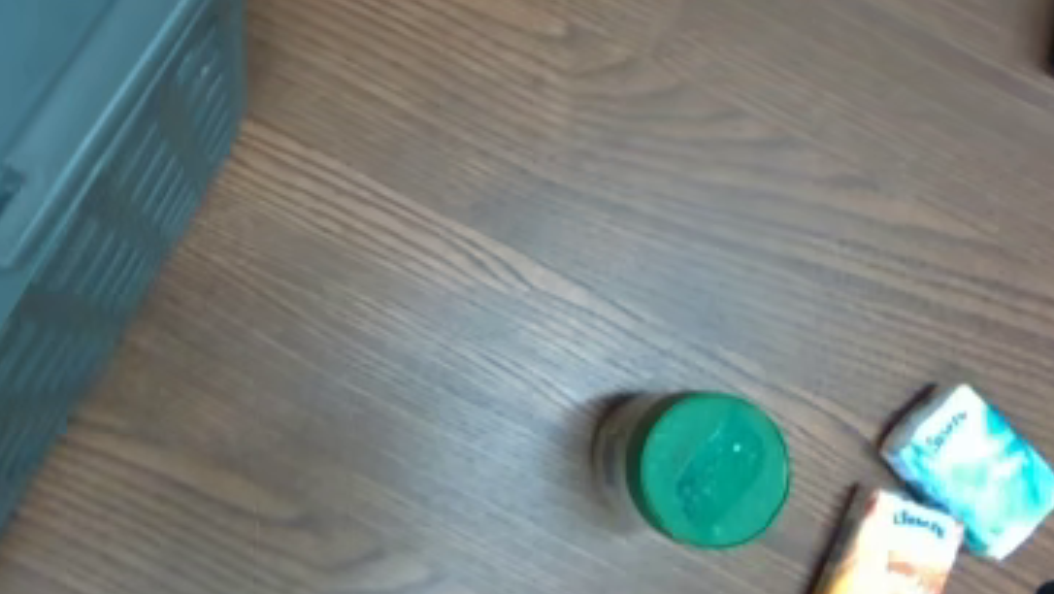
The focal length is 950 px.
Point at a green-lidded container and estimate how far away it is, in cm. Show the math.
Location: (688, 446)
Edges: (691, 394), (691, 545)
Apparent size = 545 - 394 = 151 px
Physical size ≈ 6.3 cm
Distance from the camera = focal length * physical size / apparent size = 950 * 6.3 / 151 = 39.6 cm
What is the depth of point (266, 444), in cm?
46.5
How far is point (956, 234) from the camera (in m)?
0.505
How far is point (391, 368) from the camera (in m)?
0.473
